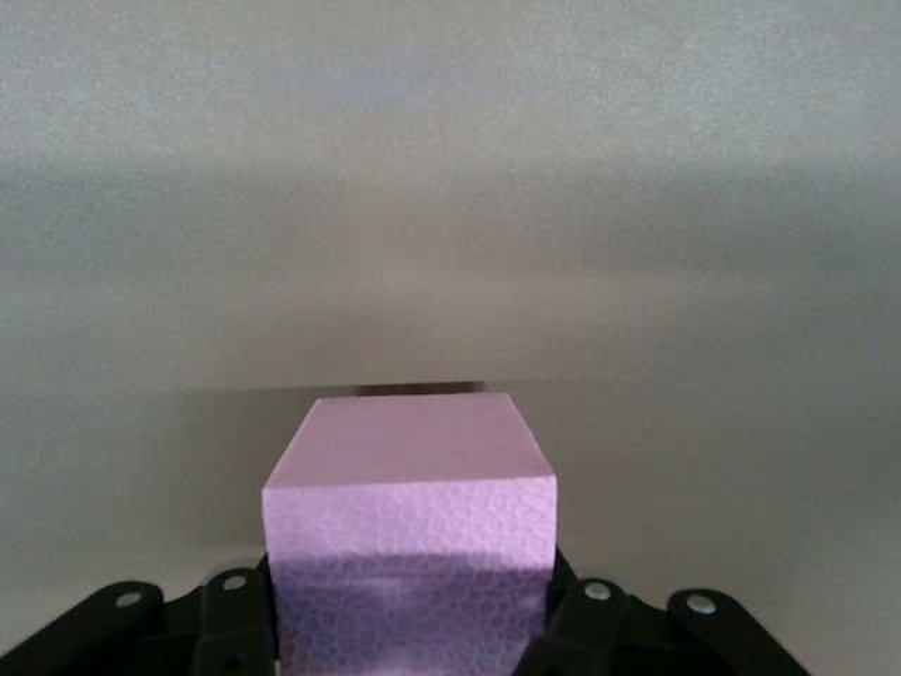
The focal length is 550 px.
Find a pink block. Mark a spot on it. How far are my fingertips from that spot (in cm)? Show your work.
Where the fingertips would meet: at (420, 550), depth ≈ 16.4 cm
Pink block: at (411, 506), depth ≈ 10.8 cm
Forward = object depth − fingertip depth = 10.8 − 16.4 = -5.6 cm
Right of the fingertips ≈ 0.2 cm
Down from the fingertips ≈ -3.0 cm
Total distance = √(forward² + right² + down²) = √((-5.6)² + 0.2² + (-3.0)²) = 6.4 cm
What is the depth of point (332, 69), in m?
0.150
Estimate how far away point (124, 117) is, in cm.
14.9
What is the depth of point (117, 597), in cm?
10.5
